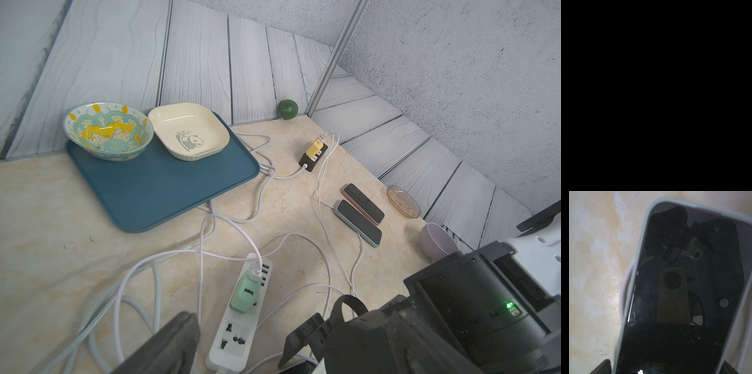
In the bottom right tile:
Operator: What's the straight-line gap from fingertip to the phone seen at <680, 342>?
Robot: ~2.5 cm.
